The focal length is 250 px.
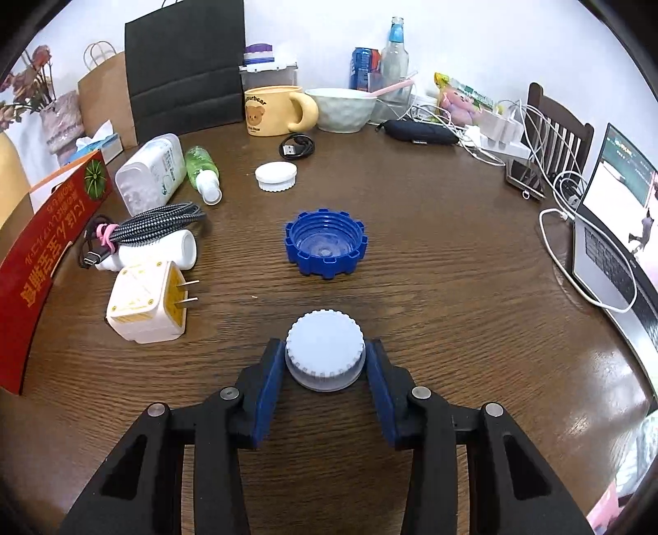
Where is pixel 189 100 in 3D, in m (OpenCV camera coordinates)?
(-0.267, -0.354, 0.352)

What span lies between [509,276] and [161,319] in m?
0.247

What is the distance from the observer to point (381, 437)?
0.101 metres

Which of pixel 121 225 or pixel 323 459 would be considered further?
pixel 121 225

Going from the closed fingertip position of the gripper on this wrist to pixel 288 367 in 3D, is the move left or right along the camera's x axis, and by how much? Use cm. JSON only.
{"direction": "left", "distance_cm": 1.9}

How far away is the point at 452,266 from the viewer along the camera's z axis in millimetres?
174

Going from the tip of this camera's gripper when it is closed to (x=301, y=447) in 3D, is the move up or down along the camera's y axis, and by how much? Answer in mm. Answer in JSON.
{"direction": "down", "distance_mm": 41}

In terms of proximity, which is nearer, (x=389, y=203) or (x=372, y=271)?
(x=372, y=271)

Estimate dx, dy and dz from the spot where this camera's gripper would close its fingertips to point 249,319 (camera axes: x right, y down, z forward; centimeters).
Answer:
(-4.5, -1.3, 1.2)

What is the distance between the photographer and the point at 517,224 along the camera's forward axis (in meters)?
0.224

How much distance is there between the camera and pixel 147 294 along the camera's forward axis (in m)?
0.110

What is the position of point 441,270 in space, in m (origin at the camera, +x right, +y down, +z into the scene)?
(0.085, -0.007, 0.171)

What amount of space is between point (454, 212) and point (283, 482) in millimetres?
258

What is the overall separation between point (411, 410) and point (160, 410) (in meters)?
0.081

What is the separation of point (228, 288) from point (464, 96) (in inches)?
26.70

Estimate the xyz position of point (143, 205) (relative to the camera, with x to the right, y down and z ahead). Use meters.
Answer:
(-0.175, -0.071, 0.190)

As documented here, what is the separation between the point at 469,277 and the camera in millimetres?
167

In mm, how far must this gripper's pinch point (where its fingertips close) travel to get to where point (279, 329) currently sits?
29

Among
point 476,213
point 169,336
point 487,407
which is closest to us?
point 487,407

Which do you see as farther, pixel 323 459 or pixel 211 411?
pixel 323 459

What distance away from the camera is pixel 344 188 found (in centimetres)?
23.6

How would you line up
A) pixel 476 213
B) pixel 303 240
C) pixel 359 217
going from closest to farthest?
pixel 303 240, pixel 359 217, pixel 476 213

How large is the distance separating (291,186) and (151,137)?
0.425 metres

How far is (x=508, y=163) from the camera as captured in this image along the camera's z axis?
0.339 m

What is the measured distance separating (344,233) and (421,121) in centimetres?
42.0

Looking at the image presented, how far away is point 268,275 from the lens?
0.162m

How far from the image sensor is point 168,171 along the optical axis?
0.205 m
